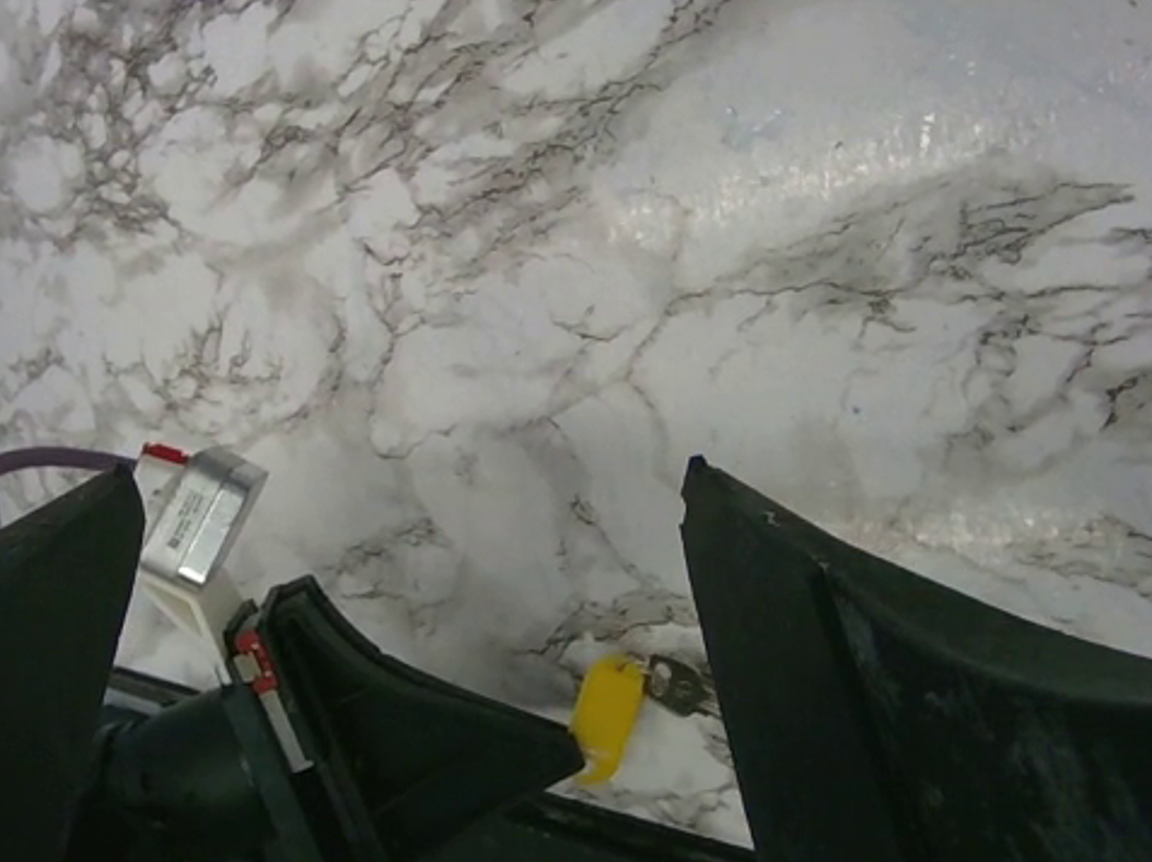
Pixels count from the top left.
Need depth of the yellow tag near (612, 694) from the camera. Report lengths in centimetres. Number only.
34.8
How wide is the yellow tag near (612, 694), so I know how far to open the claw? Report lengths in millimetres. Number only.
21
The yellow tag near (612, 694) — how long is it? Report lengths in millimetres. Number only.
48
